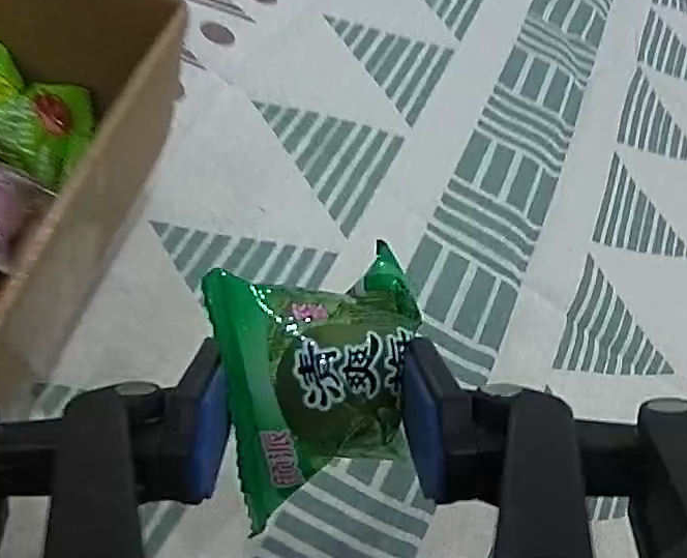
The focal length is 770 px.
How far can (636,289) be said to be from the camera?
1.275 ft

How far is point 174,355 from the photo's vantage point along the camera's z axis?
0.282 meters

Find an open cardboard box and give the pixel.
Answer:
(89, 268)

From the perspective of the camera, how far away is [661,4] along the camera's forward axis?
521mm

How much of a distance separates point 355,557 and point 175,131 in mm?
190

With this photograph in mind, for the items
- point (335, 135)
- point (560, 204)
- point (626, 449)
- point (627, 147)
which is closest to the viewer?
point (626, 449)

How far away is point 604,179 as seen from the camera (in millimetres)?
416

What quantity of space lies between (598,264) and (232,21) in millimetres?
224

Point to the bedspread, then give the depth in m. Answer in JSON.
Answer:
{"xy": [534, 103], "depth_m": 0.424}

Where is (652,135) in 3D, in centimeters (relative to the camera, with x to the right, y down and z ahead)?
(19.5, -8.6, 45.2)

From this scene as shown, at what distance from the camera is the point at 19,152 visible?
25.8 centimetres

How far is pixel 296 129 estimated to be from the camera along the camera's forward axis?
34.9 centimetres

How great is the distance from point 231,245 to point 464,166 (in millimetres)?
136

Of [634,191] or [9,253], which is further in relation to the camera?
[634,191]

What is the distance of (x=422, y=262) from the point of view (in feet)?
1.139

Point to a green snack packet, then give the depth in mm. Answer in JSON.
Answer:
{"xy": [327, 382], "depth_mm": 139}

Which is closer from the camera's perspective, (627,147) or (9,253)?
(9,253)

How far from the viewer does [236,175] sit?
32.6 centimetres

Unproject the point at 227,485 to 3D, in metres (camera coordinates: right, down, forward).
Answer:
(-0.041, 0.074, 0.267)

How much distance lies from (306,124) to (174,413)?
0.864 ft
